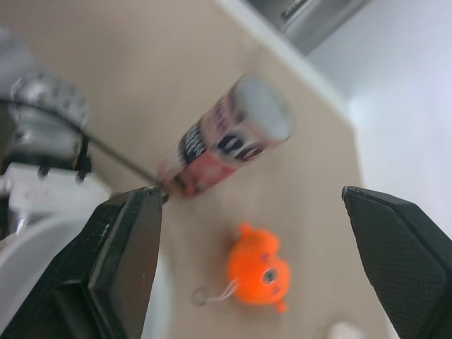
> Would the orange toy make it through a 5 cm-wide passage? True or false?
false
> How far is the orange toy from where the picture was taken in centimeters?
The z-distance from the camera to the orange toy is 30.3 cm.
